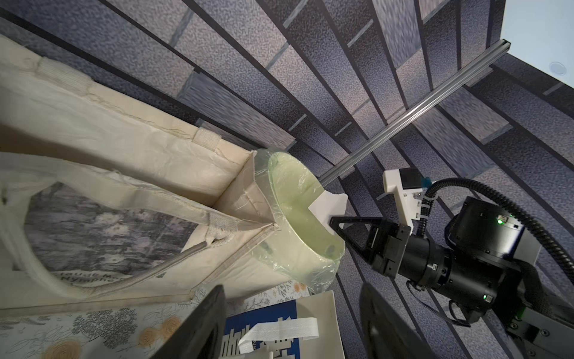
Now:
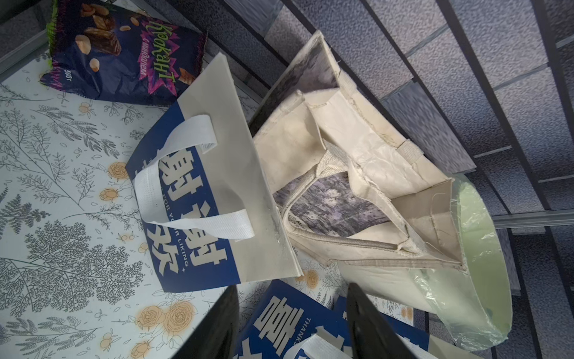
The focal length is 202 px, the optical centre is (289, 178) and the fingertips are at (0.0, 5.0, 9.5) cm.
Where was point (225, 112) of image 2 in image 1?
out of view
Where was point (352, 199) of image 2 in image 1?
[144, 214]
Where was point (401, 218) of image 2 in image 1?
[203, 209]
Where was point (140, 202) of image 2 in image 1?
out of view
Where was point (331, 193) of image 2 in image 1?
[106, 220]
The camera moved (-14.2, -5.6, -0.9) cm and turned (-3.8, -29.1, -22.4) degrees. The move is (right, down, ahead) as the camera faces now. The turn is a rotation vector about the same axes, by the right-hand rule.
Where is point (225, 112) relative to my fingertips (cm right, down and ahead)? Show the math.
Match in image 1: out of view, so can't triangulate
Estimated depth ~ 18.0 cm
Right of the camera ~ -5.8 cm
Down from the camera ~ -5.5 cm
Offset = (right, down, depth) - fingertips = (-5.8, -5.5, 18.0) - (0.0, 5.0, 9.5) = (-5.8, -10.5, 8.5) cm
Would closing now pinch that exact spot? no
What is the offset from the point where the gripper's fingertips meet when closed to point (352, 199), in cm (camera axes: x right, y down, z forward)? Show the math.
Match in image 1: (144, 214)
Lens distortion: small
With the camera's turn undone = (144, 214) rotated by (3.8, 29.1, 22.4) degrees = (264, 166)
Shift in x = 264 - 352 = -88 px
Pixels from centre = 264 - 289 = -25 px
Depth = (focal length * move right - pixels from centre * move ahead) / shift = (202 * (-14.2) - (-25) * (-0.9)) / (-88) = (-2868.4 - 22.5) / (-88) = -2890.9 / (-88) = 32.9 cm
Right of the camera ~ 10.2 cm
Down from the camera ~ 3.2 cm
Offset = (right, down, depth) - fingertips = (10.2, 3.2, 32.9) - (0.0, 5.0, 9.5) = (10.2, -1.8, 23.4) cm
Would closing now pinch that exact spot? no
